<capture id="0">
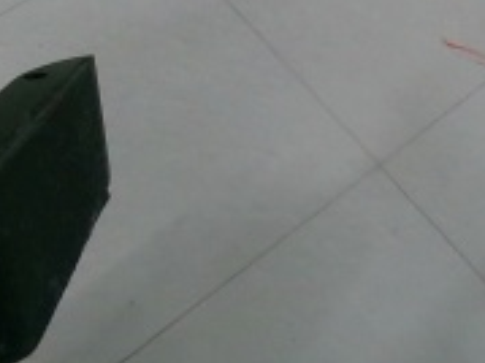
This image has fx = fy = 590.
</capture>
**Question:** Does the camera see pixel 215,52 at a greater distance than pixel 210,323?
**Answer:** Yes.

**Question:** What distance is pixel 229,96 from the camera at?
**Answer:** About 14.2cm.

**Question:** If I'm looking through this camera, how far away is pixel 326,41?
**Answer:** About 14.9cm.

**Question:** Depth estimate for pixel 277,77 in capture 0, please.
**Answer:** About 14.5cm.

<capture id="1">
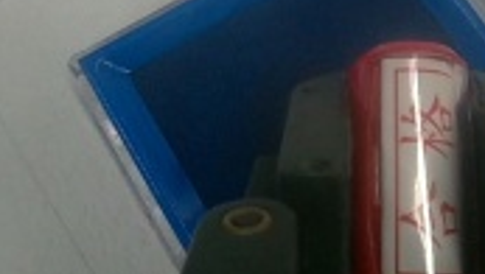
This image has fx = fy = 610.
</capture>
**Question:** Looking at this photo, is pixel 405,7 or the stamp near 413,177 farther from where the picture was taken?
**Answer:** Pixel 405,7.

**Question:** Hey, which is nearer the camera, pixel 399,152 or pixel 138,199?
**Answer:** Pixel 399,152.

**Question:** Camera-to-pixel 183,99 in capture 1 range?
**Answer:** About 13.7cm.

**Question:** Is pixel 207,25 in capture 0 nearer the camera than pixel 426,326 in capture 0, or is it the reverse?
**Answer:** Pixel 426,326 in capture 0.

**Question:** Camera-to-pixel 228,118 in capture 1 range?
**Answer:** About 13.5cm.

